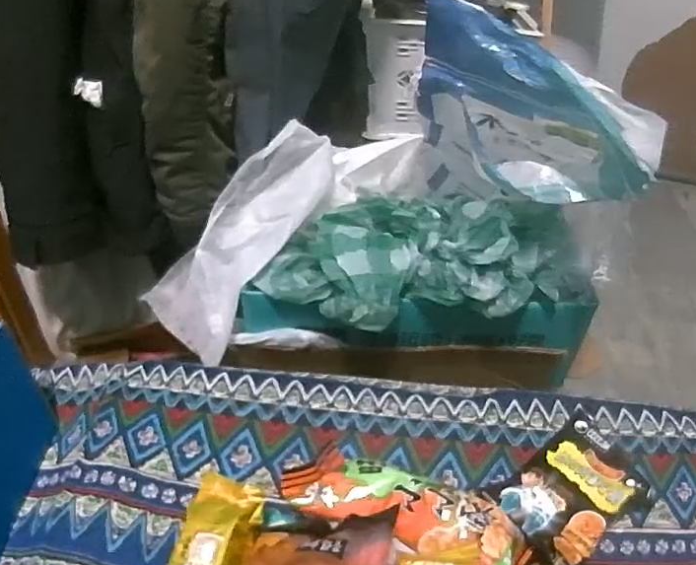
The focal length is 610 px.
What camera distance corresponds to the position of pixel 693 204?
1.504 m

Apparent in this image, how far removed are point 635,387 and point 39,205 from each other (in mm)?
955

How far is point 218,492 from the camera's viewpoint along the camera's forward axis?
33.7 cm

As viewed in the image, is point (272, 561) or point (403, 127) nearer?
point (272, 561)

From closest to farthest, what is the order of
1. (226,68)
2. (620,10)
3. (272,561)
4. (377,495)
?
(272,561) < (377,495) < (226,68) < (620,10)

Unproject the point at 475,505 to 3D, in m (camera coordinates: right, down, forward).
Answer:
(0.075, 0.126, 0.329)

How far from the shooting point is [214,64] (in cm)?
54.0

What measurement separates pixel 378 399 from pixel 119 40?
44.6cm

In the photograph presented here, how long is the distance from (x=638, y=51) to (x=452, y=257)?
50.33 inches

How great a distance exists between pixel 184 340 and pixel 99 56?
1.070ft

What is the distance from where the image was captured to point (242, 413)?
428 millimetres

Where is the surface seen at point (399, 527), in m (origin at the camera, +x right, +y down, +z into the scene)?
(0.031, 0.138, 0.326)

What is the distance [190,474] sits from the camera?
1.291 ft

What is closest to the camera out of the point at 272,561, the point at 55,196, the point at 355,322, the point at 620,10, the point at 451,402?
the point at 272,561

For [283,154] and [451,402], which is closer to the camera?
[451,402]

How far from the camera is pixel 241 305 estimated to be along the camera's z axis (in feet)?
1.851

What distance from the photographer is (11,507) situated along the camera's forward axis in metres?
0.360

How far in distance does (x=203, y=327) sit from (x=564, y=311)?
35.0 centimetres

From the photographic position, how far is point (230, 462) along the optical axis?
1.326 feet

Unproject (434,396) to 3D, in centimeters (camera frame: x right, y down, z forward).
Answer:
(6.3, 8.1, 43.3)

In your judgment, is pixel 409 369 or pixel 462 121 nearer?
pixel 462 121

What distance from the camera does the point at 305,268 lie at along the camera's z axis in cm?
55.4

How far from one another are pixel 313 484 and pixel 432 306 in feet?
0.816
